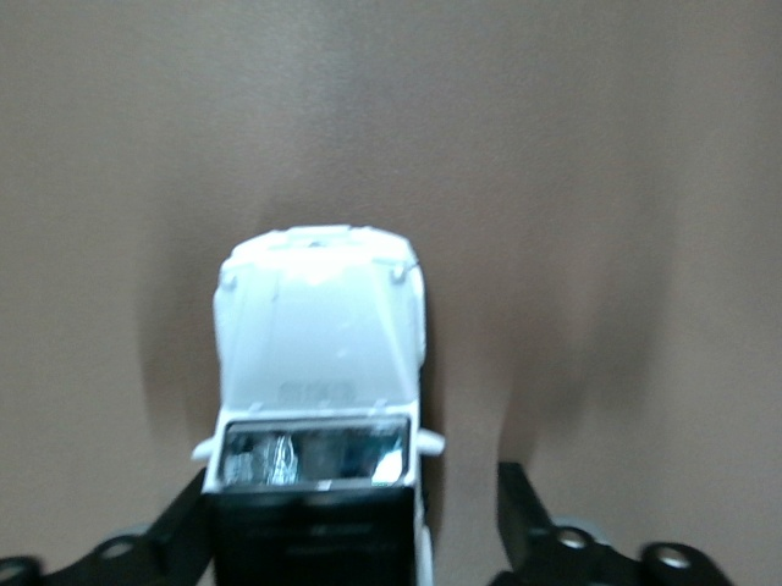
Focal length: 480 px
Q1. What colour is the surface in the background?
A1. The surface is a plain brown.

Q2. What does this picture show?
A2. It shows a white and black toy car between the black fingers of a gripper, on a plain brown surface.

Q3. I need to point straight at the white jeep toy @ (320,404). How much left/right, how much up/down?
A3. left by 9 mm, up by 39 mm

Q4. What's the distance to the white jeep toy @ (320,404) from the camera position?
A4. approximately 122 mm

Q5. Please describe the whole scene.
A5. A toy vehicle with a white hood and a black roof sits on a plain brown surface, with its front pointing towards the top of the picture. Black gripper fingers with metal screws reach in from the bottom on both sides of it. Soft shadows fall across the surface.

